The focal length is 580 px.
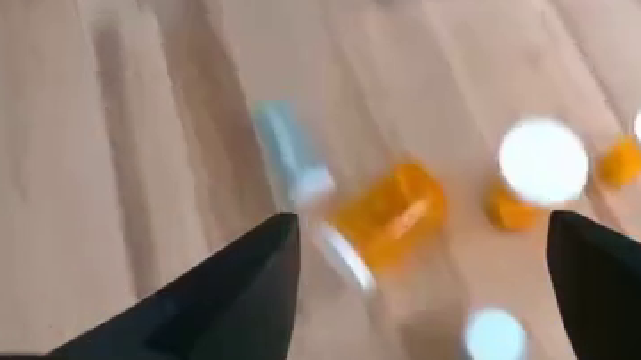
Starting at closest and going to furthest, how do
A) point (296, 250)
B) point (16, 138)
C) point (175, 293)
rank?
point (175, 293), point (296, 250), point (16, 138)

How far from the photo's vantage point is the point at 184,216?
1.135 ft

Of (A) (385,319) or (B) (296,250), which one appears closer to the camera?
(B) (296,250)

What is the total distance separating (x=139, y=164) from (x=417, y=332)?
7.52 inches

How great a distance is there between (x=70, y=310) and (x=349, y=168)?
0.17 metres

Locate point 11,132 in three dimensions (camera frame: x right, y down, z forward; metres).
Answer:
(-0.190, -0.030, 0.372)

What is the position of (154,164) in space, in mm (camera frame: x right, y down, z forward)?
(-99, -10, 359)

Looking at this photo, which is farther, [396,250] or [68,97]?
[68,97]

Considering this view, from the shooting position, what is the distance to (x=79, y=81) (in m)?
0.38

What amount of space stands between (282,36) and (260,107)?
55mm

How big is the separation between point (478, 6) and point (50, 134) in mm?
292

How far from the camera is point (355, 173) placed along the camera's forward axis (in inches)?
13.74

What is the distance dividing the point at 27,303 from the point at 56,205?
0.184 feet

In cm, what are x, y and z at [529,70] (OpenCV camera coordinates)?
(14.0, -7.3, 36.7)

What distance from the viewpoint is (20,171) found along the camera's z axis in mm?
362

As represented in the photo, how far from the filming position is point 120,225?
0.35 metres

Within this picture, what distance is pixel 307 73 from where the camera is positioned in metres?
0.38

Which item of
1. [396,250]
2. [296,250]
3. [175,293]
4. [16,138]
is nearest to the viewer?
[175,293]

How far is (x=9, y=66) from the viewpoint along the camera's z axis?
0.39 m

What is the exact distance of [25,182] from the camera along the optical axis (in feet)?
1.18

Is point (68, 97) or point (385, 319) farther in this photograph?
point (68, 97)

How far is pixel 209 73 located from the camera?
0.38 meters

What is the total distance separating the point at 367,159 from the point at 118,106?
0.16m
